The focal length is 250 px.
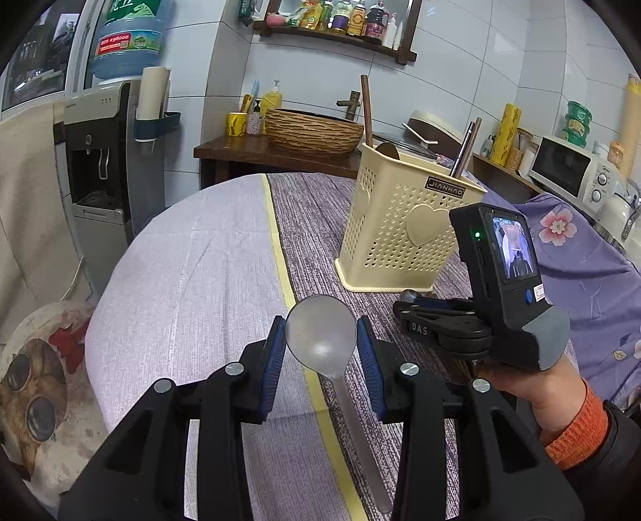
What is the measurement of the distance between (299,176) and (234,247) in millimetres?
312

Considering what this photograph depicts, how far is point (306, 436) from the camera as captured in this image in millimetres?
142

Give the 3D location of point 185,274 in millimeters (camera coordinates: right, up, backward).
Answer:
(-150, -17, -244)

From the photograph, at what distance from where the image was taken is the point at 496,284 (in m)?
0.115

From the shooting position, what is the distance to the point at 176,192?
85.4cm

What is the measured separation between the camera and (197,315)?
0.206m

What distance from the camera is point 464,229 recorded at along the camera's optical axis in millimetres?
139

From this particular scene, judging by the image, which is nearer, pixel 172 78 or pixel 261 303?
pixel 261 303

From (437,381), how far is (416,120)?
1.123 m

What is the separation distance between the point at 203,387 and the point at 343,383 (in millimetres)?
146

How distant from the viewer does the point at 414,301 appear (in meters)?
0.229

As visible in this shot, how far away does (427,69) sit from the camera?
2.883ft

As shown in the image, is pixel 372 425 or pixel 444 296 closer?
pixel 372 425

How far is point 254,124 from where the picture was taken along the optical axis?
0.943 metres

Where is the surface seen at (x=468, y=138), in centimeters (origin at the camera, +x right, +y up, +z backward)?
(20.2, 16.4, -26.4)

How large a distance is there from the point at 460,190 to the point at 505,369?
179mm

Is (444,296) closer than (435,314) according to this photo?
No
